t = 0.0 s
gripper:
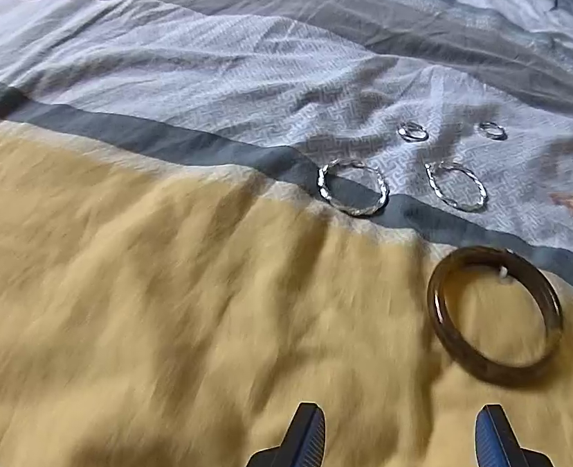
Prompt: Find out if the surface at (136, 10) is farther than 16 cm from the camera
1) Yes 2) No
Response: 1

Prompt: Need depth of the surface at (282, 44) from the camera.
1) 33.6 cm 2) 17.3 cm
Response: 1

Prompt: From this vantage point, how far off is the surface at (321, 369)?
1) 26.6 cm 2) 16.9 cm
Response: 2

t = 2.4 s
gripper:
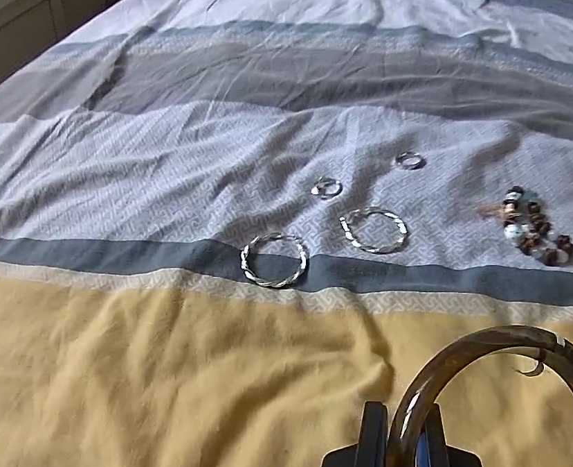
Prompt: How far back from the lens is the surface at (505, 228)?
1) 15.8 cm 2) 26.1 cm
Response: 2

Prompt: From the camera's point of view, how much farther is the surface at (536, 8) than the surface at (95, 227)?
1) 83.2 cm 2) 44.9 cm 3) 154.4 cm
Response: 2

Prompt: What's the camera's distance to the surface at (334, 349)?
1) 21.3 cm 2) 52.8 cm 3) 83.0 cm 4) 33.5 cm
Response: 1

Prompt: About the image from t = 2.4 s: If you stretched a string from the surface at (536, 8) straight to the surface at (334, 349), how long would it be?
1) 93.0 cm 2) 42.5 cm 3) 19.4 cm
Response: 1

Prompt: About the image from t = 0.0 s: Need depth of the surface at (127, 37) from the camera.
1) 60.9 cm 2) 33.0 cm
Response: 2

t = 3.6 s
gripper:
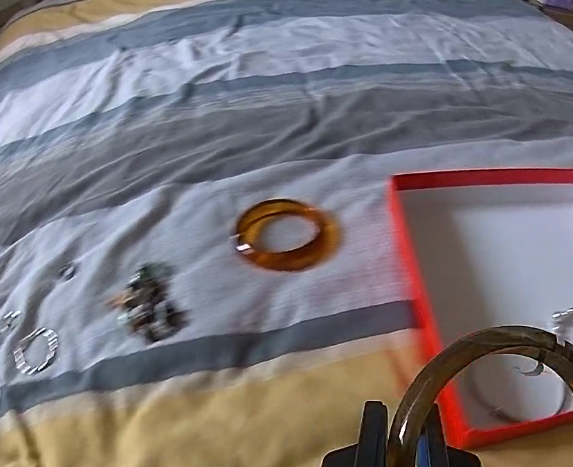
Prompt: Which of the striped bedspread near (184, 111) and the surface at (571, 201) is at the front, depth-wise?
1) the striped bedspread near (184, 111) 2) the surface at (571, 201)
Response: 2

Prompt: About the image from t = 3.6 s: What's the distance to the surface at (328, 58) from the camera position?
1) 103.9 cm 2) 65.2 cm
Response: 2

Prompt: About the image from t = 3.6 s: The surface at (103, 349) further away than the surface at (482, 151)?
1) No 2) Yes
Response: 1

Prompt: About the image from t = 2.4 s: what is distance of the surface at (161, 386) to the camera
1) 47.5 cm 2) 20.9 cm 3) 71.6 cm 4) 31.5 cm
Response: 2

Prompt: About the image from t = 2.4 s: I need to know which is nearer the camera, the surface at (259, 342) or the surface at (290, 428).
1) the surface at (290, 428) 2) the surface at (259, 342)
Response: 1

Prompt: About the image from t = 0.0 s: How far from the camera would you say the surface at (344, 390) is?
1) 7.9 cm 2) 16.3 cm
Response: 2

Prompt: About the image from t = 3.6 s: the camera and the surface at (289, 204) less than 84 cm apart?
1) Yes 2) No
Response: 1

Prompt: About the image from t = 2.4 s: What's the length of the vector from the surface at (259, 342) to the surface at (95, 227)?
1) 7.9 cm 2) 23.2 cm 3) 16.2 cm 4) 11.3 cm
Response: 3

